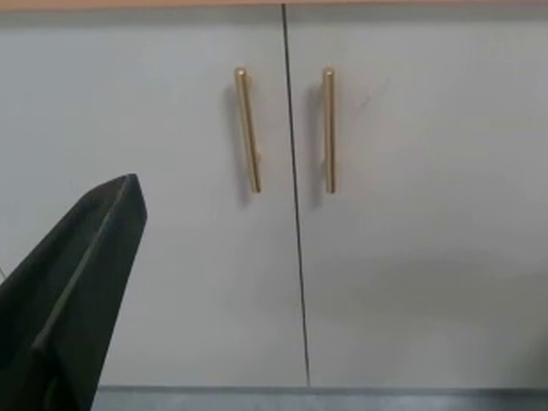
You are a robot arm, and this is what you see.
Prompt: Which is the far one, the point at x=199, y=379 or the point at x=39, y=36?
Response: The point at x=199, y=379.

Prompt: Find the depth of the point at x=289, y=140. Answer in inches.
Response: 24.4 inches.

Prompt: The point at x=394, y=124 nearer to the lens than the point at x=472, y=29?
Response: Nope.

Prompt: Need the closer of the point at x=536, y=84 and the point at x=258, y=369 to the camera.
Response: The point at x=536, y=84.

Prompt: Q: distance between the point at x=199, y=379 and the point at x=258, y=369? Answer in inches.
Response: 4.2 inches.

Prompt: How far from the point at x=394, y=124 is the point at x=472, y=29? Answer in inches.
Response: 4.9 inches.

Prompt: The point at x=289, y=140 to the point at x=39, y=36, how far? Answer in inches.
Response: 10.1 inches.

